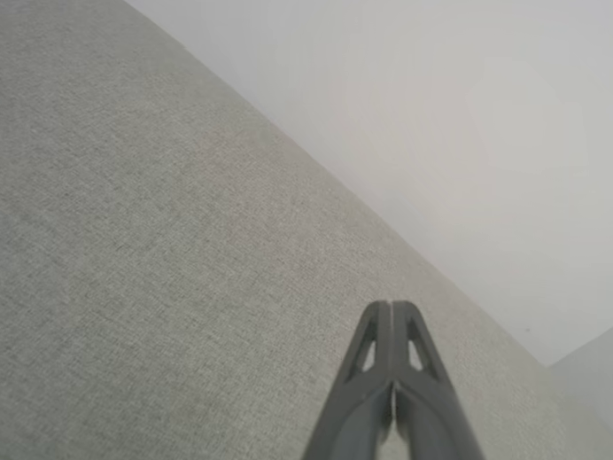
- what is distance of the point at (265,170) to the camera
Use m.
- 0.387 meters
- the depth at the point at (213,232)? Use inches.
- 11.5 inches
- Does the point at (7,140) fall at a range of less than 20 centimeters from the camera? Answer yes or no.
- no
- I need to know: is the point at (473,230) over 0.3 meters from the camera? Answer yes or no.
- yes
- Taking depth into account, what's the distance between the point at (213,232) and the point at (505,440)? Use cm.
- 27.3 centimeters
